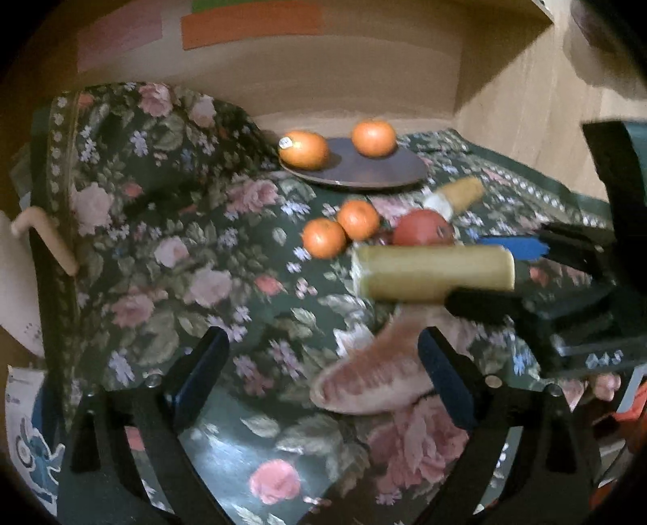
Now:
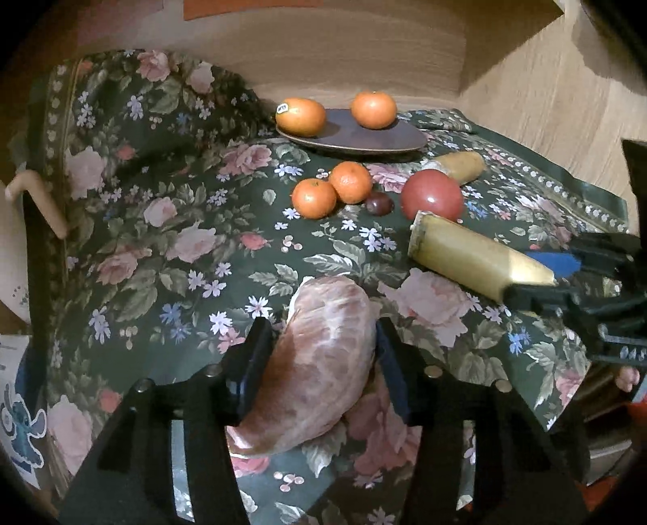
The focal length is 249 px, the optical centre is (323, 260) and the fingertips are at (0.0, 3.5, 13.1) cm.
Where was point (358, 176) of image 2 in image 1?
[365, 214]
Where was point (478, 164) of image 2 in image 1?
[478, 189]
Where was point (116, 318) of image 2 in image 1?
[138, 361]
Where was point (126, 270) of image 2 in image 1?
[143, 312]
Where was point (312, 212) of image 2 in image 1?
[323, 253]
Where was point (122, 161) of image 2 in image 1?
[129, 198]
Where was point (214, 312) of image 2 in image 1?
[237, 355]
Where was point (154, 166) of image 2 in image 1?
[161, 203]
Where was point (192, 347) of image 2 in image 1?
[220, 389]
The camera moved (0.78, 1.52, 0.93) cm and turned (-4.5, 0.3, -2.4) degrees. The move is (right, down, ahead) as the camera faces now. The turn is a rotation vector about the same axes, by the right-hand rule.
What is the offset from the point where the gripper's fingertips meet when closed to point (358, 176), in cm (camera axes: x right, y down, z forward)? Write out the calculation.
Same point in image 1: (365, 214)
Lens distortion: too large to triangulate
Depth by eye: about 19.2 cm
Right of the camera: about 2.9 cm
Down from the camera: about -6.8 cm
Offset = (right, down, depth) - fingertips = (2.9, -6.8, 19.2) - (0.0, 3.5, 13.1) = (2.9, -10.3, 6.1) cm
Would the fingertips close on that exact spot? no
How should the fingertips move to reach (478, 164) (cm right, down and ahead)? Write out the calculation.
Same point in image 1: (478, 189)
Lens distortion: too large to triangulate
Depth by eye: about 23.0 cm
Right of the camera: about 17.9 cm
Down from the camera: about -11.1 cm
Offset = (right, down, depth) - fingertips = (17.9, -11.1, 23.0) - (0.0, 3.5, 13.1) = (17.9, -14.6, 9.9) cm
Would the fingertips close on that exact spot? no
